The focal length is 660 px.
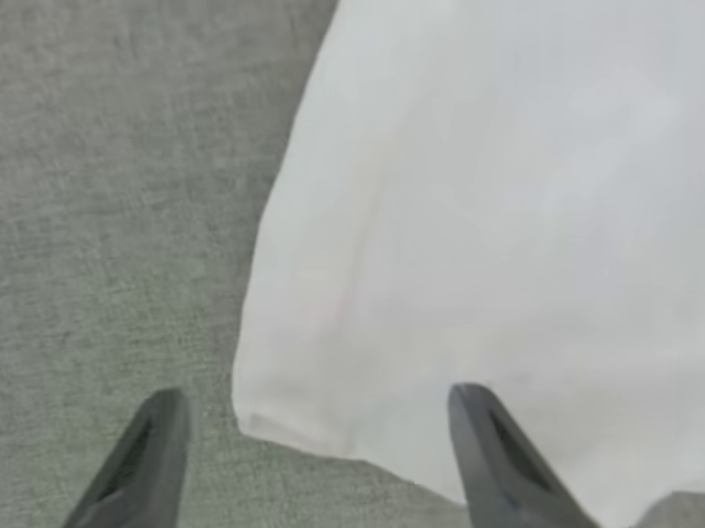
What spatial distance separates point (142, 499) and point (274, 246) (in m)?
0.05

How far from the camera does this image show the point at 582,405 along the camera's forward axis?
0.385 ft

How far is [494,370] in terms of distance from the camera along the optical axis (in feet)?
0.38

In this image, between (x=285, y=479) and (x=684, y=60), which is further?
(x=285, y=479)

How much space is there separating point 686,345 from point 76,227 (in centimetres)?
11.2

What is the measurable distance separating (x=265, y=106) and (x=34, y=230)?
0.05m

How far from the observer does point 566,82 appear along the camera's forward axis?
106 mm

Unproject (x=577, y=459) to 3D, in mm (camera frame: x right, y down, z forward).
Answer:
(42, 37, 123)

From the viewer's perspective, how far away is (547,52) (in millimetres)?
106

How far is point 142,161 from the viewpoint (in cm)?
12.1

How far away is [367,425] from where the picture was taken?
121mm

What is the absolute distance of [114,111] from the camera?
0.394ft

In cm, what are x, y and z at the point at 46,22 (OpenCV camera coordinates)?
(-5.6, -4.4, 11.9)

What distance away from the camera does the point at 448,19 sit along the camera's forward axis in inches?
4.18

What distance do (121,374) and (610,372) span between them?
0.303 feet

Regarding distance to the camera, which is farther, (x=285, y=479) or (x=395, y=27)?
(x=285, y=479)

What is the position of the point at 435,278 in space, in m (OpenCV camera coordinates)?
(0.014, 0.003, 0.112)

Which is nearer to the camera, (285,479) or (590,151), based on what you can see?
(590,151)

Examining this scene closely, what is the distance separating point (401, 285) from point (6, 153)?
79 millimetres

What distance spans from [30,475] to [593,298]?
0.12 metres

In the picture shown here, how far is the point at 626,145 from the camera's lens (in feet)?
0.35
